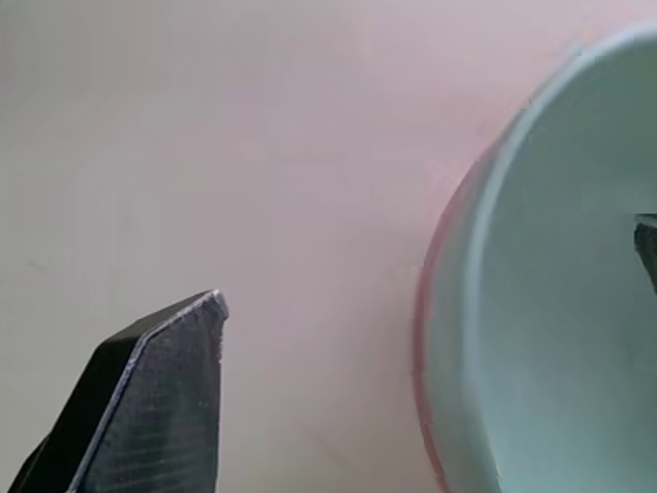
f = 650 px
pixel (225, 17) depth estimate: 7.7 inches
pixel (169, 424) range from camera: 3.2 inches
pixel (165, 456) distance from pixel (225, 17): 5.9 inches
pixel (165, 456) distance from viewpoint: 3.1 inches
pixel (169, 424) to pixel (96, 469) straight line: 0.6 inches
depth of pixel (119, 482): 2.7 inches
